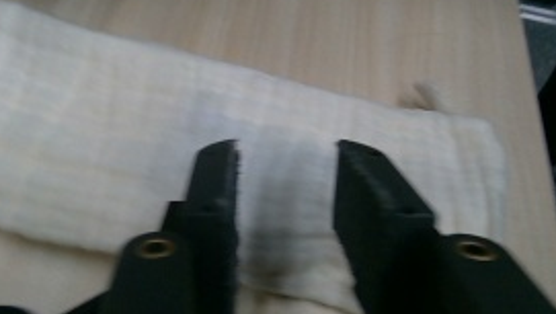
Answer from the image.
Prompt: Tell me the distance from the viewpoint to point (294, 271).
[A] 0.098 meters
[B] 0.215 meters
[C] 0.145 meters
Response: [C] 0.145 meters

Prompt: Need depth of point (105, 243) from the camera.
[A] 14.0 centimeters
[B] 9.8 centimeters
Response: [A] 14.0 centimeters

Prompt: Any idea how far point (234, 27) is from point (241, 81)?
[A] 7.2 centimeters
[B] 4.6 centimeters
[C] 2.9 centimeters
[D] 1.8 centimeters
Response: [C] 2.9 centimeters

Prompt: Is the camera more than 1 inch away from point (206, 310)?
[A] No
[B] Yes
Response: [B] Yes

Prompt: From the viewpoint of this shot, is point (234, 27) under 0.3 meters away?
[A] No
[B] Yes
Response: [B] Yes

